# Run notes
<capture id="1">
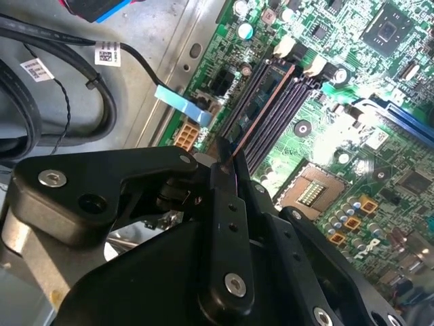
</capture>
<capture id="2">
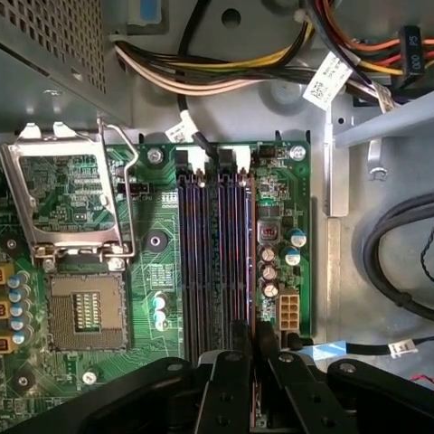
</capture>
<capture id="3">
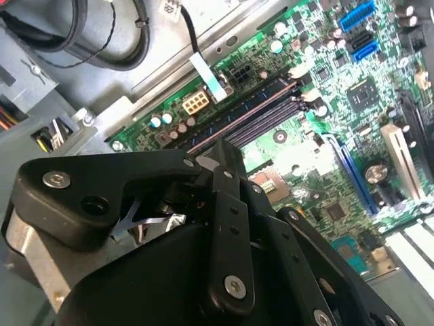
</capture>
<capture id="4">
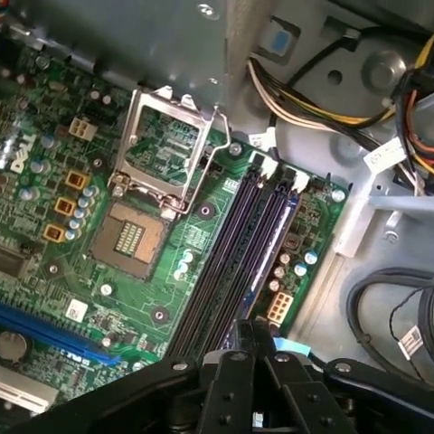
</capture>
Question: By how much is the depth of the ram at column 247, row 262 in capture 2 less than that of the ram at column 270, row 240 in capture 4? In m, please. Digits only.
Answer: 0.039

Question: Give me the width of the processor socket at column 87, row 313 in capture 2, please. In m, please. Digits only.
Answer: 0.040

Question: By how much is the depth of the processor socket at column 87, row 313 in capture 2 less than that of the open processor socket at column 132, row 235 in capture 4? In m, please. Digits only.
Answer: 0.042

